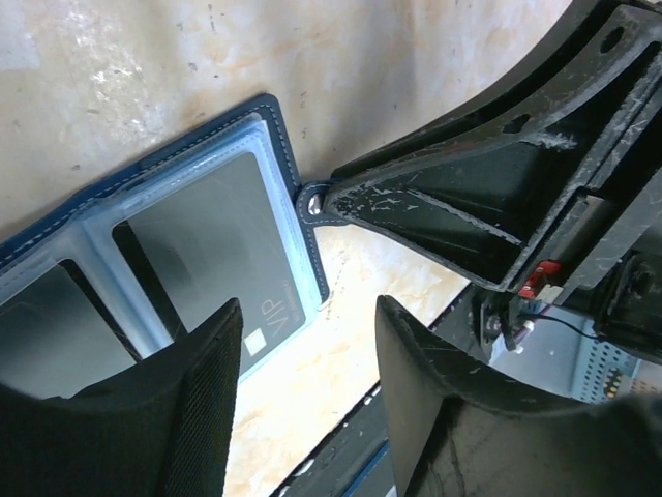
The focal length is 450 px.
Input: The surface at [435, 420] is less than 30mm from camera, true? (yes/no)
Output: no
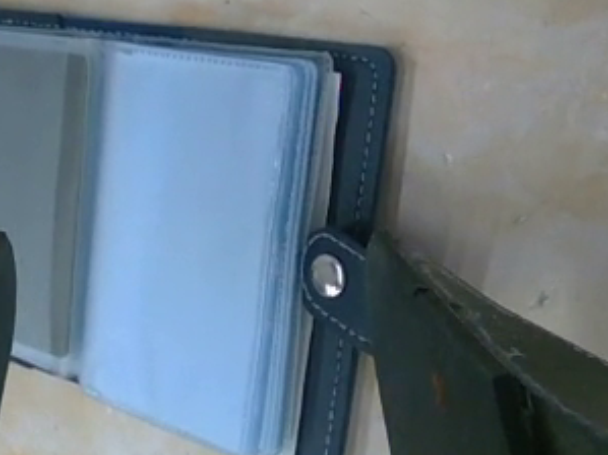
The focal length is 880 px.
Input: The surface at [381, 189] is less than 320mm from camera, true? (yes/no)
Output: yes
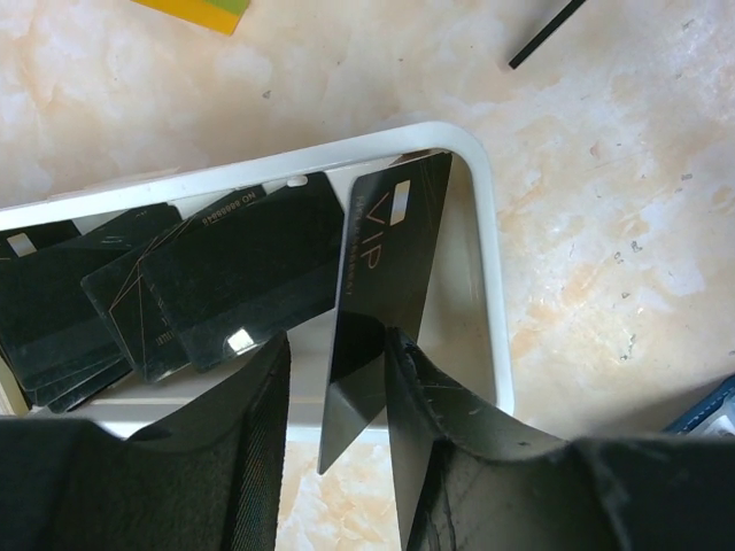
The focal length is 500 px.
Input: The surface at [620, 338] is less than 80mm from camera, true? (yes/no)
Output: no
